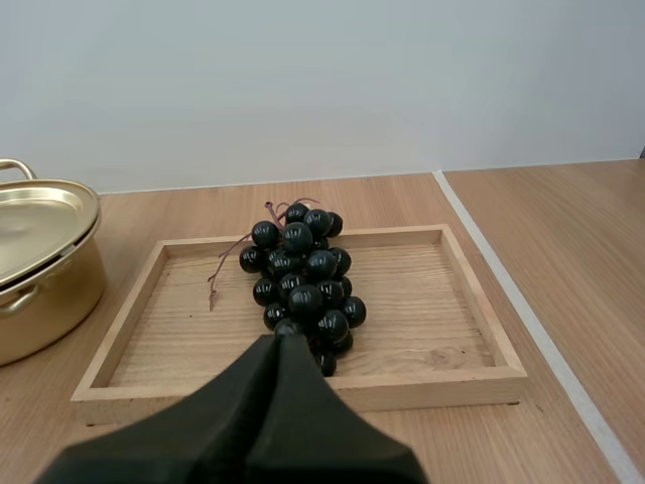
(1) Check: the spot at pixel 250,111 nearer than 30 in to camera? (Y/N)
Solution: Y
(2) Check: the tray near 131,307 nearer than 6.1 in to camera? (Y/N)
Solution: N
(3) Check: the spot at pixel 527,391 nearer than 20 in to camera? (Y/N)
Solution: Y
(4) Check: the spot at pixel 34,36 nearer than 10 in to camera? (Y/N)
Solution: N
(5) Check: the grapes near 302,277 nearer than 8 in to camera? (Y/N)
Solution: N
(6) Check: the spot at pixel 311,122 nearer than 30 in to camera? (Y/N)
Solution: Y
